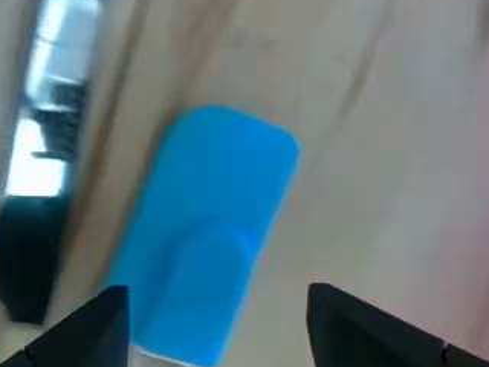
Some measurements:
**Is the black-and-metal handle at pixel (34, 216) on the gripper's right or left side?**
left

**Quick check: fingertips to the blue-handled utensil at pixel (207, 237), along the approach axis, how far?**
about 13 millimetres

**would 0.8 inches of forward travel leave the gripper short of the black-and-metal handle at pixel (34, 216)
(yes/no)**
no

